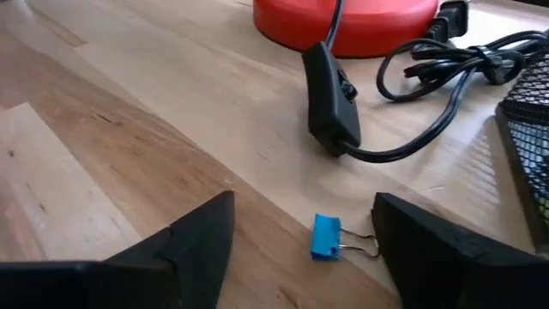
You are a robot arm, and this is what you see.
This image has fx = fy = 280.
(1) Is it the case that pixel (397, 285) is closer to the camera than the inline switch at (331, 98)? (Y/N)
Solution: Y.
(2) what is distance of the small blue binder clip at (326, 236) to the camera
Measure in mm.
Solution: 101 mm.
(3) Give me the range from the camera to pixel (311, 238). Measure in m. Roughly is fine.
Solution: 0.10 m.
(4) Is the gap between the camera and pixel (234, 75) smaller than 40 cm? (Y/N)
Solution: Y.
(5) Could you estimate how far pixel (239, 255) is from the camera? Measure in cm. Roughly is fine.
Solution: 10 cm.
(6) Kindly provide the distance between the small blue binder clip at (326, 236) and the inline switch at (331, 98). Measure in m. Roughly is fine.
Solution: 0.06 m.
